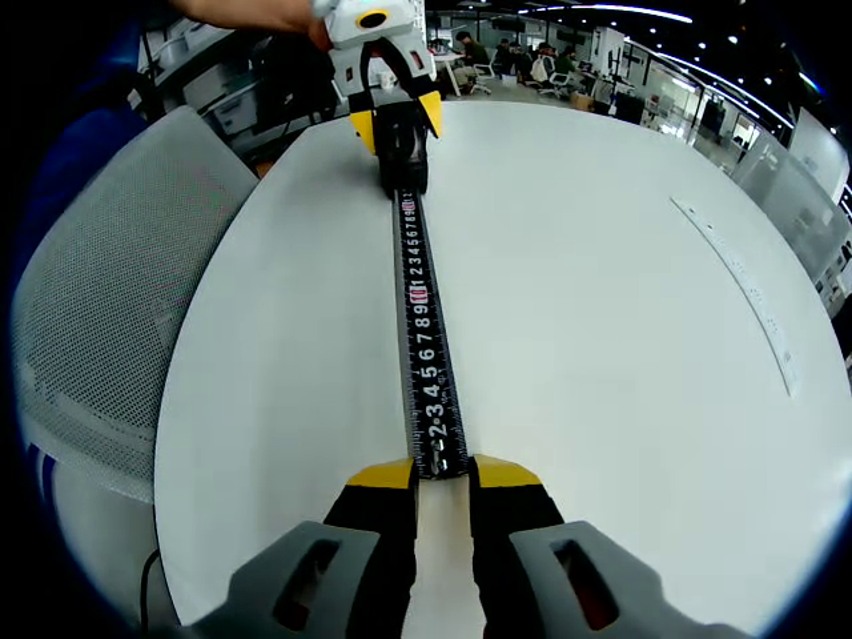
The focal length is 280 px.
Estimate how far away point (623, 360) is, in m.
0.145
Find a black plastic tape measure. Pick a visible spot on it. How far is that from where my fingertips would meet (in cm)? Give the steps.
Where the fingertips would meet: pixel (444, 455), depth ≈ 12.5 cm
Black plastic tape measure: pixel (435, 433), depth ≈ 11.5 cm
Ahead = object depth − fingertip depth = 11.5 − 12.5 = -1.0 cm
Right of the fingertips ≈ -0.4 cm
Down from the fingertips ≈ -1.6 cm
Total distance = √(ahead² + right² + down²) = √((-1.0)² + (-0.4)² + (-1.6)²) = 1.9 cm
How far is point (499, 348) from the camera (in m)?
0.155
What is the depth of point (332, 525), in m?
0.061
